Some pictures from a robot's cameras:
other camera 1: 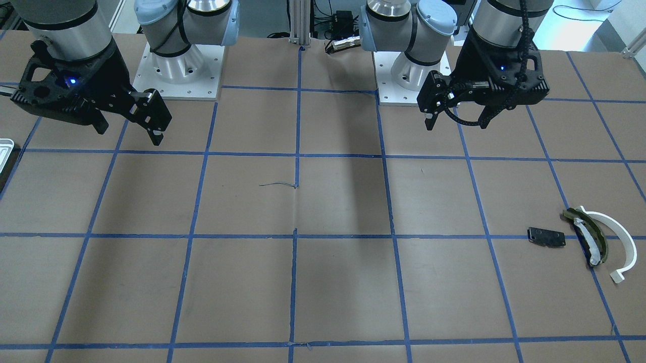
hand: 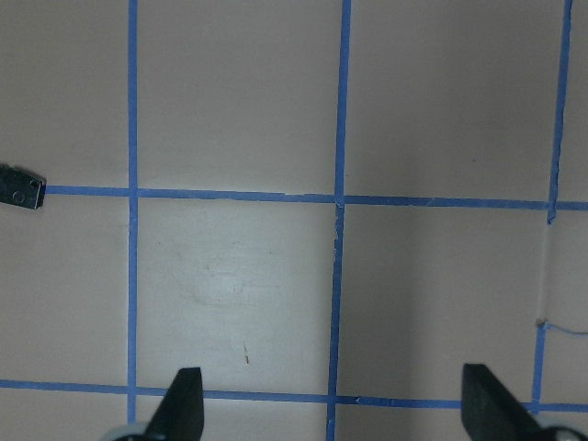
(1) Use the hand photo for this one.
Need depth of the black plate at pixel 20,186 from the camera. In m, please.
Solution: 0.489 m.
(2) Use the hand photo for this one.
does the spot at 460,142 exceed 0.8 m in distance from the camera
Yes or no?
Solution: No.
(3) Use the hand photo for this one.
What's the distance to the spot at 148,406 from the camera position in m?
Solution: 0.517 m.
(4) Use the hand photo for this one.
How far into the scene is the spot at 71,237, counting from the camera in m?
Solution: 0.503 m.
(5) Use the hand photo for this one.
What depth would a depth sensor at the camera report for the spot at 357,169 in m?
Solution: 0.489 m.
